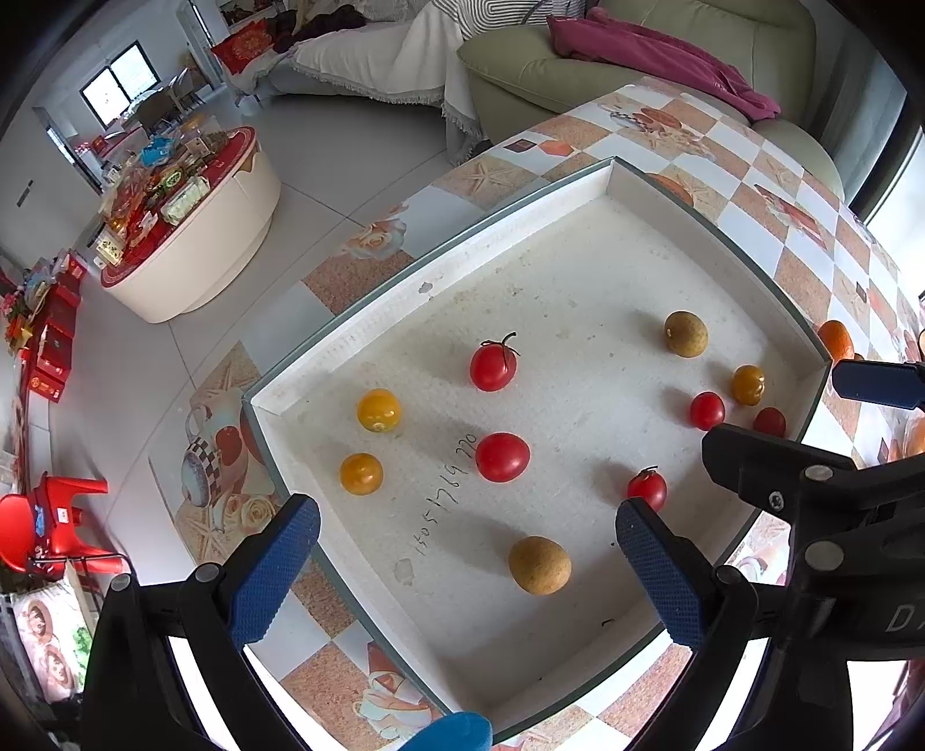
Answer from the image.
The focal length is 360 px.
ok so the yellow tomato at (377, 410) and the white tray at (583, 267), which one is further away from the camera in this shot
white tray

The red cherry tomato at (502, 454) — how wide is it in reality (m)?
0.024

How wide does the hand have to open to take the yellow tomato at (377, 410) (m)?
0.021

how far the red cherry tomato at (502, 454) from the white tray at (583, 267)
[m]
0.131

